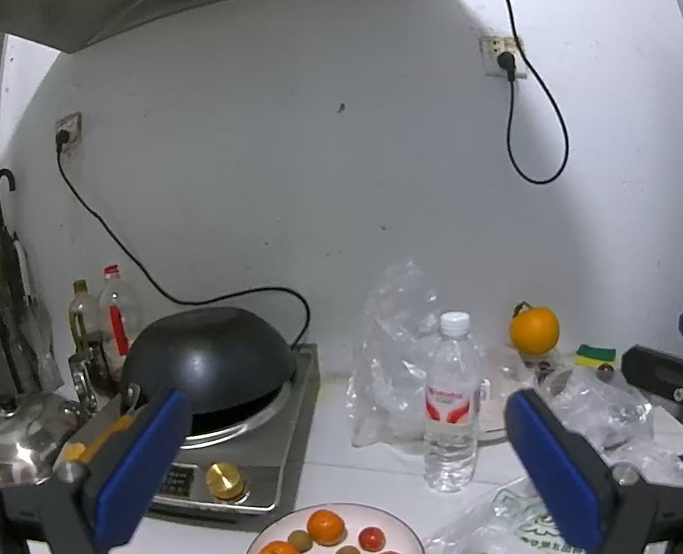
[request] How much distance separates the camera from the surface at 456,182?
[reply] Approx. 686 millimeters.
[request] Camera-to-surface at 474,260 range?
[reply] Approx. 710 millimeters.
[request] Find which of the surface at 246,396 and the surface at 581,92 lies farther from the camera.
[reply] The surface at 581,92.
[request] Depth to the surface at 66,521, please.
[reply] Approx. 49 millimeters.
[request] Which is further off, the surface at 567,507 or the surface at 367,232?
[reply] The surface at 367,232.
